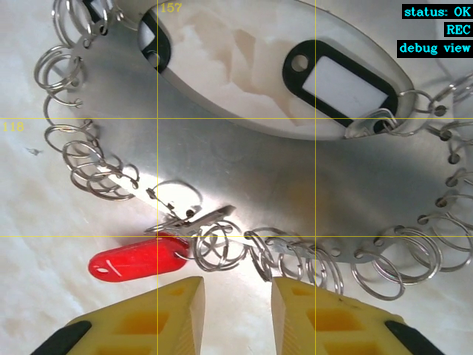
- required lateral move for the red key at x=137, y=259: left
